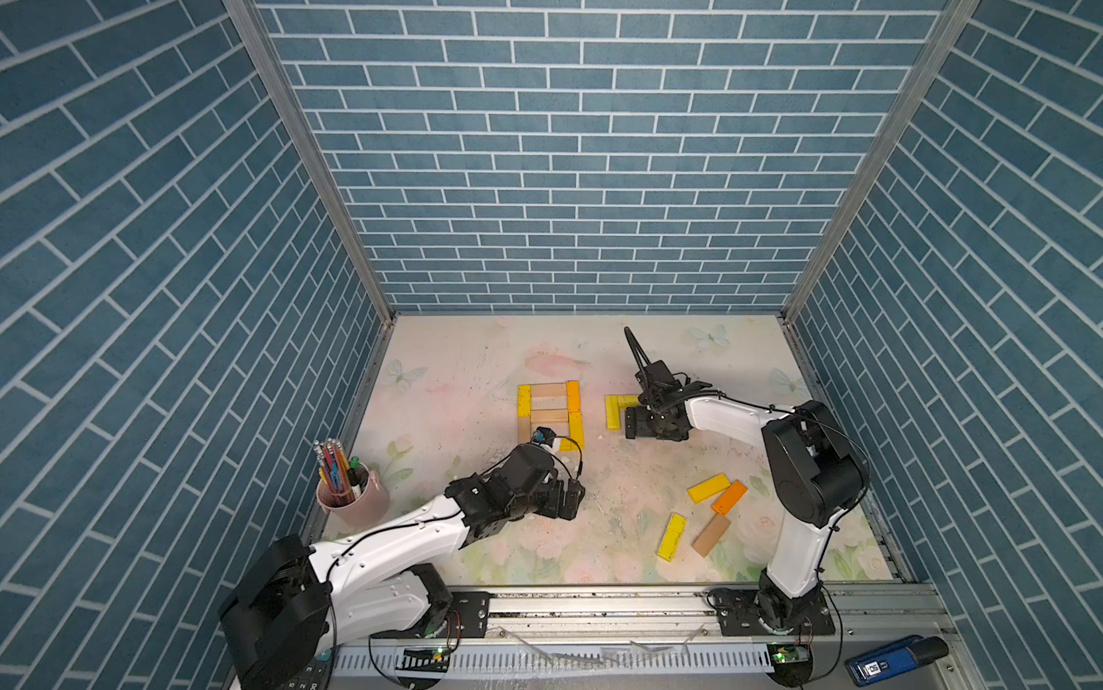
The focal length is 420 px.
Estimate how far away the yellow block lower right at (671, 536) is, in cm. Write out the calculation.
Actual size ~ 9.0 cm
Endpoints: (663, 558), (679, 513)
Apparent size = sqrt((679 - 663)**2 + (558 - 513)**2) = 48 px
Depth = focal length * actual size / apparent size = 420 * 9.0 / 48 = 78.8 cm
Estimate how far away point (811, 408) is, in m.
0.545
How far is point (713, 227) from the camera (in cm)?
105.4
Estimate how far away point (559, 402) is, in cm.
104.3
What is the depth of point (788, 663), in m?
0.727
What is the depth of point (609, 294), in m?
1.228
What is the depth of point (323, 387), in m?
0.963
